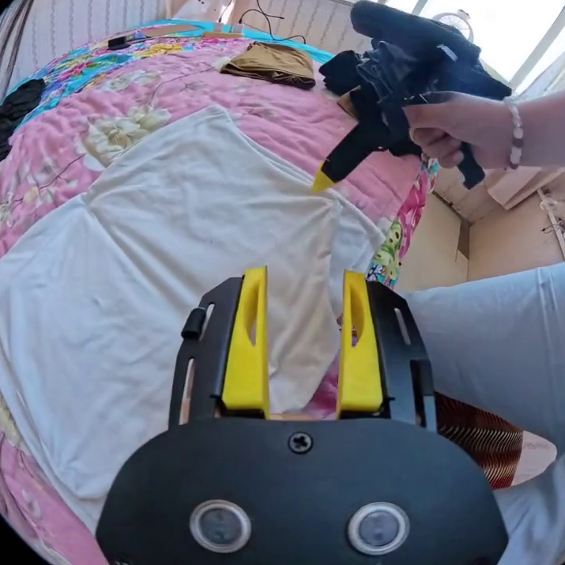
<question>For this image, is the camera closer to the surface at (180, 240) or not, when compared with the surface at (294, 170)? Reply YES or NO.</question>
<answer>YES.</answer>
<question>depth from camera for the surface at (464, 335)
No need to be exact.</question>
<answer>The depth is 0.28m.</answer>
<question>Next, the distance between the surface at (401, 202) and the surface at (294, 170). No need to be exact.</question>
<answer>0.24m</answer>
